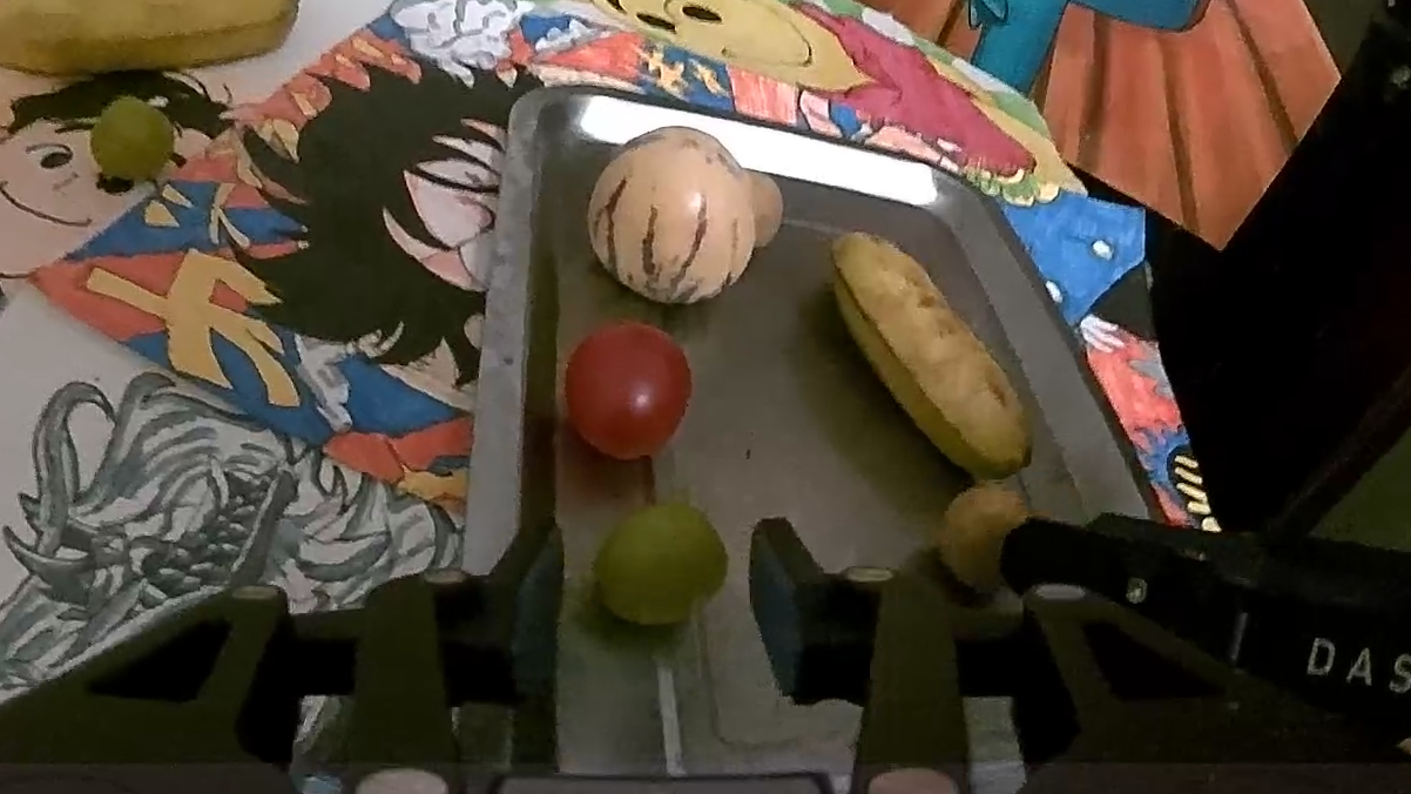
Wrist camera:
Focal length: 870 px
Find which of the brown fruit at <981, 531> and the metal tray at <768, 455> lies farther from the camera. The metal tray.
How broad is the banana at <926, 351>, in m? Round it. 0.03 m.
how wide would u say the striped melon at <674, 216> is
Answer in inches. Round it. 2 in.
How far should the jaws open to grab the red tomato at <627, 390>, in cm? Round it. 3 cm.
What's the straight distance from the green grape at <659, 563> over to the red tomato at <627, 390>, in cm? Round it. 5 cm.
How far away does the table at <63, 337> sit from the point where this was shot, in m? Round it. 0.17 m.
